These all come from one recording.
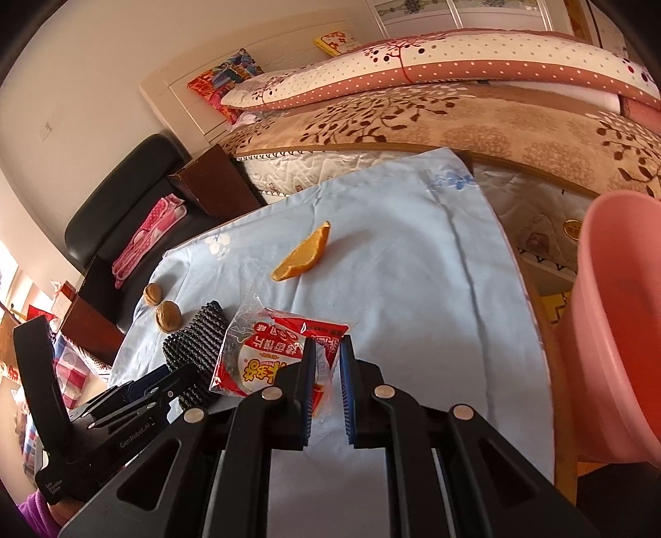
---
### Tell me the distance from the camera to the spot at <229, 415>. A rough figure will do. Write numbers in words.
seven centimetres

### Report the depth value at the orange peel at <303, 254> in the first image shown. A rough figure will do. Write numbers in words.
twenty-three centimetres

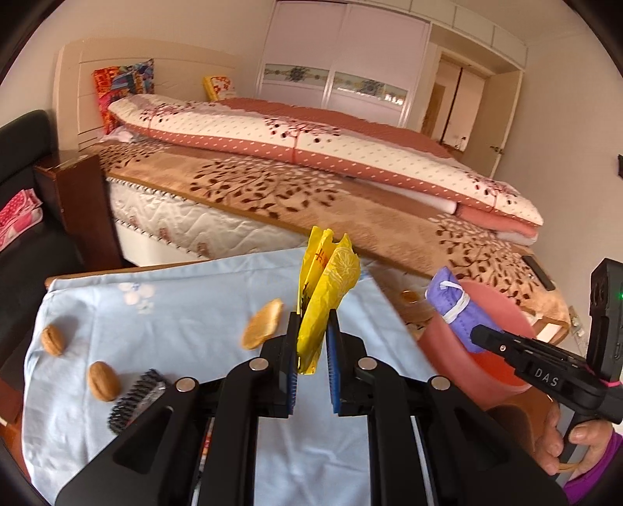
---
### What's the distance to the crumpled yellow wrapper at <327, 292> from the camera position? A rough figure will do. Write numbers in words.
twelve centimetres

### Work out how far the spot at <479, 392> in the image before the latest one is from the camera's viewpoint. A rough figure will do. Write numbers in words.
eleven centimetres

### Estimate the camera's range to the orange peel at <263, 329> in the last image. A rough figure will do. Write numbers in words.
twenty-four centimetres

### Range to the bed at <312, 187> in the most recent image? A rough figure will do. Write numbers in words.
fifty-six centimetres

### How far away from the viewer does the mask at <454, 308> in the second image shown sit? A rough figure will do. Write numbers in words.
twenty centimetres

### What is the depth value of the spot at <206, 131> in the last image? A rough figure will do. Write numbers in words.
sixty-five centimetres

